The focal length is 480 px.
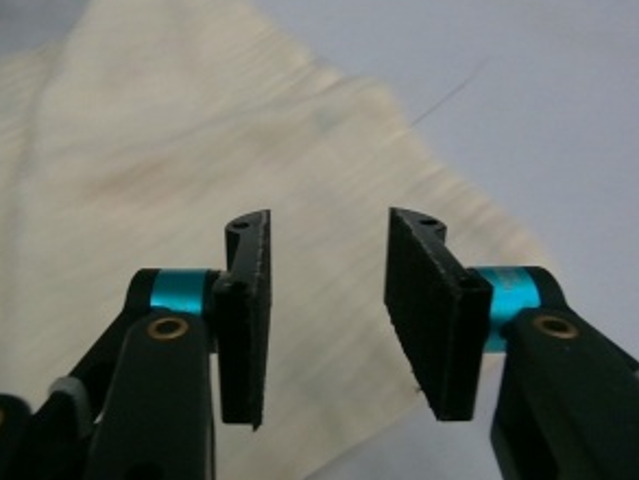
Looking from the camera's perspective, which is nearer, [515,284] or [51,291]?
[515,284]

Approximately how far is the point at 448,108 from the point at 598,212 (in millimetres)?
77

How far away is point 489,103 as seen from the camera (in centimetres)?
22.4

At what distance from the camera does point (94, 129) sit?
224 mm

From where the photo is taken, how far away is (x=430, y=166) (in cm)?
20.6

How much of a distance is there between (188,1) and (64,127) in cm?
11.3

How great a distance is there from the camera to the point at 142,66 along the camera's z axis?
9.74 inches

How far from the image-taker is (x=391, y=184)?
0.202 metres

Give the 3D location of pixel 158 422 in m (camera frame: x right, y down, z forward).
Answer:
(-0.018, 0.020, 0.051)

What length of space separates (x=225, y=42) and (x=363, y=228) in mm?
139

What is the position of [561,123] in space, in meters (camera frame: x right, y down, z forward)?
(0.106, -0.052, 0.217)

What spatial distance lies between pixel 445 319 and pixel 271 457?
0.096 m

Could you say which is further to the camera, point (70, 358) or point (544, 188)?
point (544, 188)

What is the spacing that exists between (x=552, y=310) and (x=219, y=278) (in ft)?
0.172

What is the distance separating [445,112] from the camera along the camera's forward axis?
0.729 feet

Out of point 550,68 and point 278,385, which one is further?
point 550,68

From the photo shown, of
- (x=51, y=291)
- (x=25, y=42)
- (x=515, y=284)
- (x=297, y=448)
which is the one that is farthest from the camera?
(x=25, y=42)

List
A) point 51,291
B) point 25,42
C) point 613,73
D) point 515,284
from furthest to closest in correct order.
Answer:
point 25,42 > point 613,73 > point 51,291 > point 515,284

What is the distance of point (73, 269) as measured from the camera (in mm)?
184

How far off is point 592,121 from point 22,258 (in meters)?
0.252

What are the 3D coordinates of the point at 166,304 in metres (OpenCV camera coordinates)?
(-0.025, 0.011, 0.077)

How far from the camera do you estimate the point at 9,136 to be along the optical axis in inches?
8.82

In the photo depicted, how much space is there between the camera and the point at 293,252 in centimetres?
18.6
